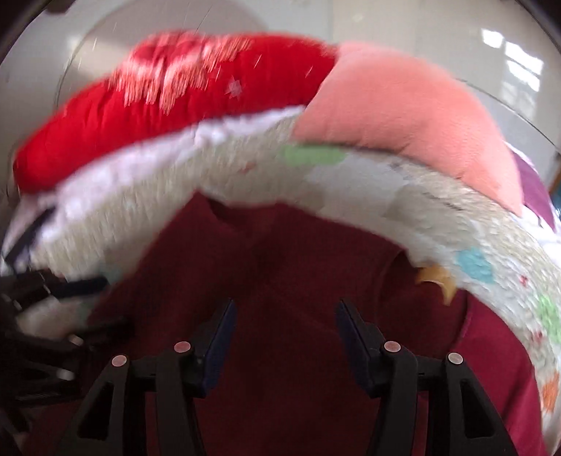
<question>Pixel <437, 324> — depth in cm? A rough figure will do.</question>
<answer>Pixel <437, 324> appears at a camera distance of 13 centimetres.</answer>
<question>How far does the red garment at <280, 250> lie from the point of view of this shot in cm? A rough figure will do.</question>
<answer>The red garment at <280, 250> is at a depth of 18 centimetres.</answer>
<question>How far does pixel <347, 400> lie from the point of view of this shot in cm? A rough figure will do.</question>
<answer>The camera is separated from pixel <347, 400> by 10 centimetres.</answer>
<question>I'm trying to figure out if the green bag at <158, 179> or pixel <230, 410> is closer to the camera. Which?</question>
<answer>The camera can't see the green bag from here.</answer>
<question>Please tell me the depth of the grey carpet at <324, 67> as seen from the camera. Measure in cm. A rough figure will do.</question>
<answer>I can't see the grey carpet here.</answer>
